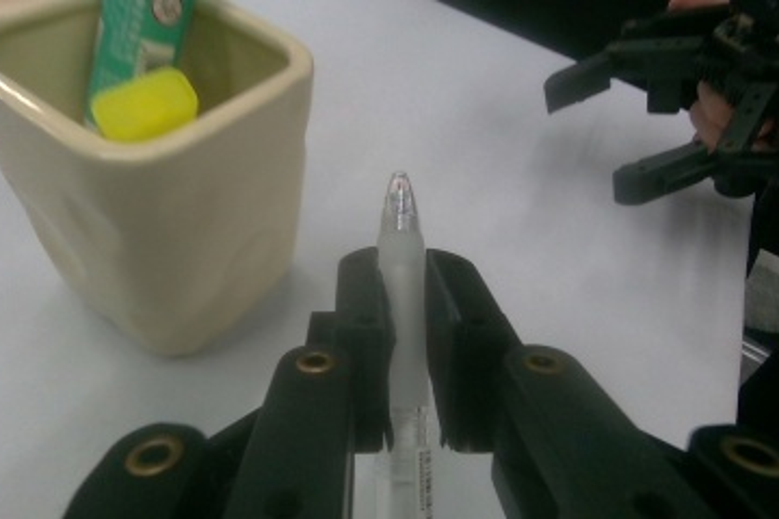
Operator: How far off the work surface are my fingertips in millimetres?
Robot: 95 mm
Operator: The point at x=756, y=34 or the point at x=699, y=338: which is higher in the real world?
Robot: the point at x=756, y=34
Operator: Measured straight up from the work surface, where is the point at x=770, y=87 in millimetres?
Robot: 102 mm
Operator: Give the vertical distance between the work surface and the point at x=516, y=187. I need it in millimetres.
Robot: 0 mm
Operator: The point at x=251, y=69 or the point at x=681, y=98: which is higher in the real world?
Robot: the point at x=251, y=69
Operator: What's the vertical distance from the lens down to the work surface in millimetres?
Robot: 185 mm
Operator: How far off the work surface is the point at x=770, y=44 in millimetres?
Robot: 111 mm
